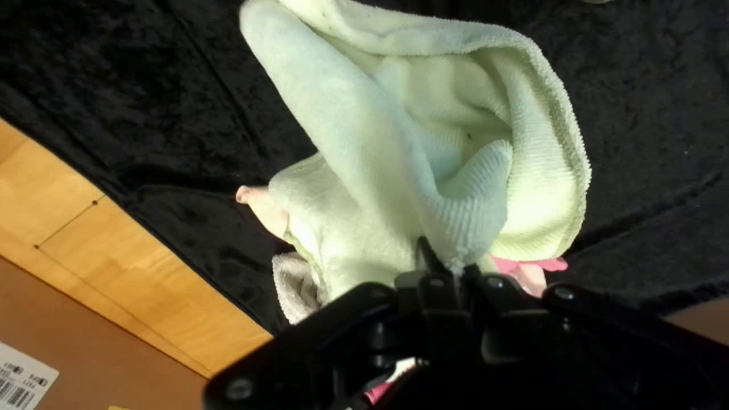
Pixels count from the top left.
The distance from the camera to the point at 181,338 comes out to 0.515 meters.
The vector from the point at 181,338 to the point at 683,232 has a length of 0.562 meters.
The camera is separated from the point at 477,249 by 0.147 meters.
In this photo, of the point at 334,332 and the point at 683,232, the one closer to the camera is the point at 334,332.
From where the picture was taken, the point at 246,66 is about 0.334 meters away.
